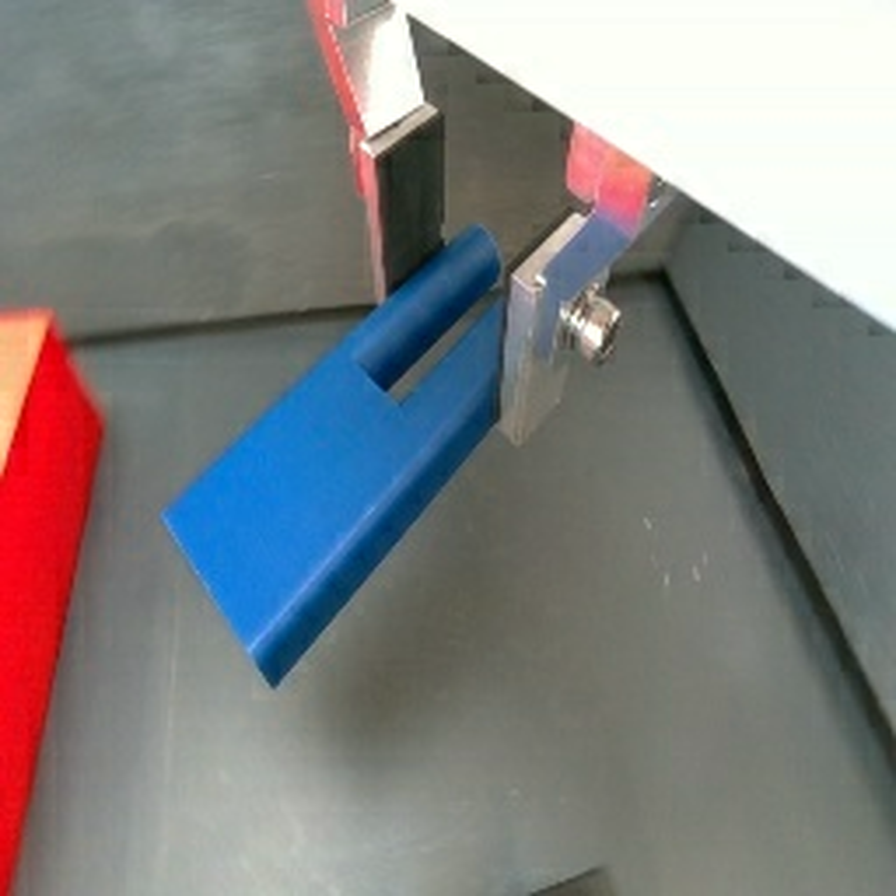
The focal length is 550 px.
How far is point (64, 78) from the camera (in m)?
0.245
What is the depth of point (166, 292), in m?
0.266
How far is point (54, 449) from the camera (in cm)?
20.8
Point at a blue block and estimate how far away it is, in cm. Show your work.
Pixel: (281, 530)
Endpoints: (301, 382), (425, 505)
Size in pixels = √((425 - 301)² + (505 - 382)²) = 175 px
Physical size ≈ 3.8 cm
Depth = focal length × physical size / size in pixels = 550 × 3.8 / 175 = 11.9 cm
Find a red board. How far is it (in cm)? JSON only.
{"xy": [50, 432], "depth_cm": 20.7}
